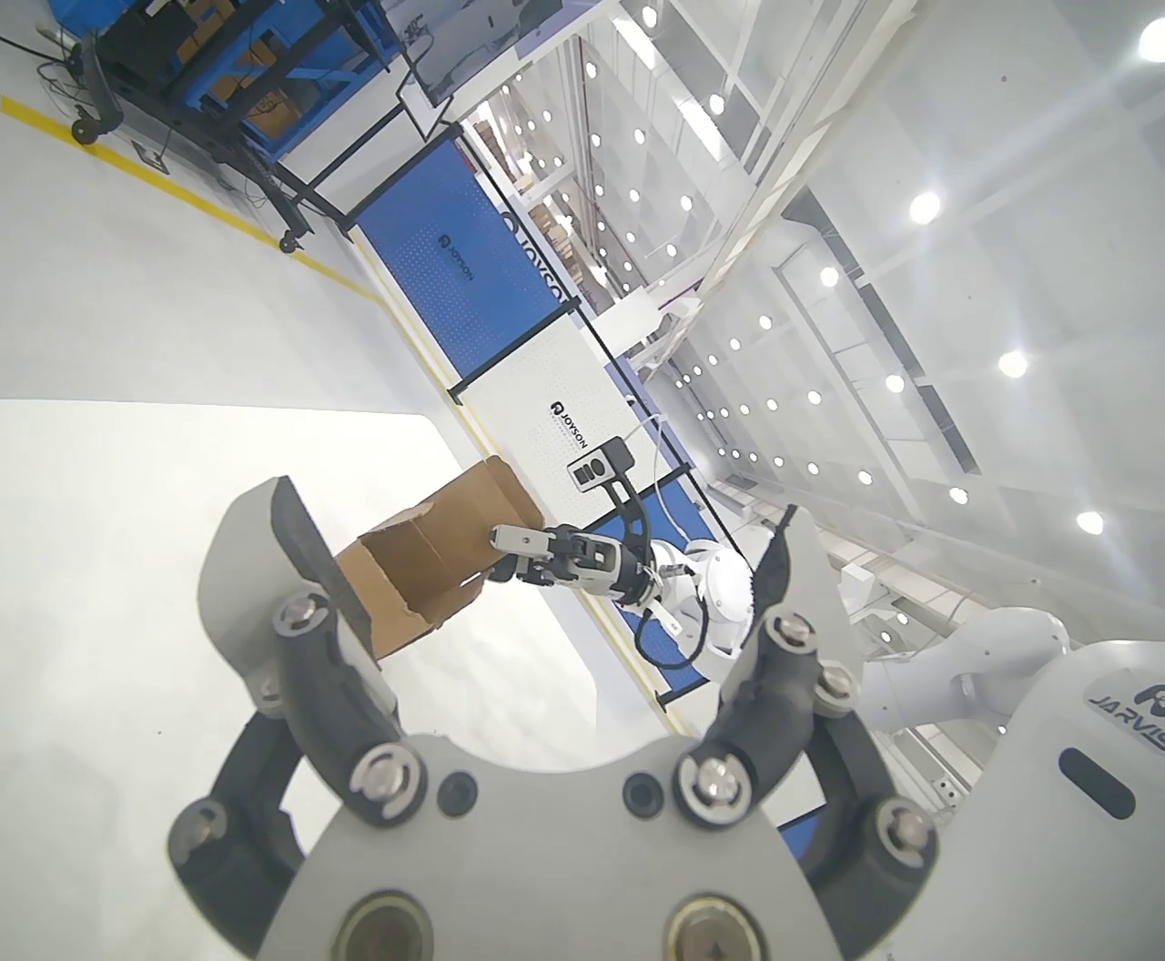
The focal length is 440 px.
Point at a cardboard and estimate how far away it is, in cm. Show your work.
Position in the image: (422, 565)
Edge pixels: (410, 508), (469, 603)
Apparent size = √((469 - 410)² + (603 - 508)²) = 112 px
True size ≈ 8.7 cm
Distance = focal length · true size / apparent size = 440 · 8.7 / 112 = 34.2 cm
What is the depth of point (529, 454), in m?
3.200
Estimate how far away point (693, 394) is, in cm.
636.5
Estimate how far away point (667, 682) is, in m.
3.326
